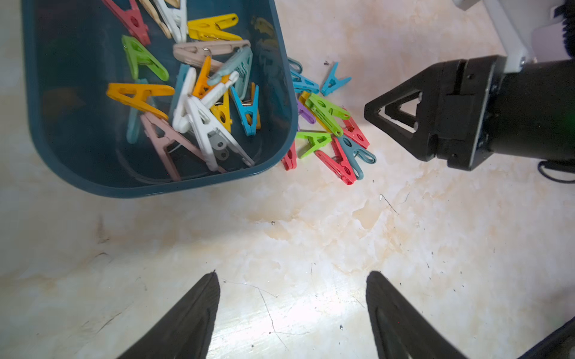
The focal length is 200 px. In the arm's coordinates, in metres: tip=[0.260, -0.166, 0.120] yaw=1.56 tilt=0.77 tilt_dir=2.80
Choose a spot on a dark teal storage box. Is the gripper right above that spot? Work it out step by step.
Dark teal storage box: pixel (156, 188)
Where the gripper would land: (255, 257)
Error right in the image ≈ -0.073 m
Error up in the image ≈ 0.047 m
Image right, in the arm's axes = (cos(yaw), sin(yaw)) = (cos(1.56), sin(1.56)) = (0.011, 1.000)
Image up, in the arm's axes = (-sin(yaw), cos(yaw)) = (-1.000, 0.011)
Move = error right · image right + error up · image up = -0.073 · (0.011, 1.000) + 0.047 · (-1.000, 0.011) = (-0.048, -0.072) m
Goal = tip + move = (0.260, -0.166) + (-0.048, -0.072) = (0.212, -0.238) m
Length of the move = √((-0.048)² + (-0.072)²) = 0.087 m
Lined up (within 0.02 m)? 0.087 ≥ 0.02, so no
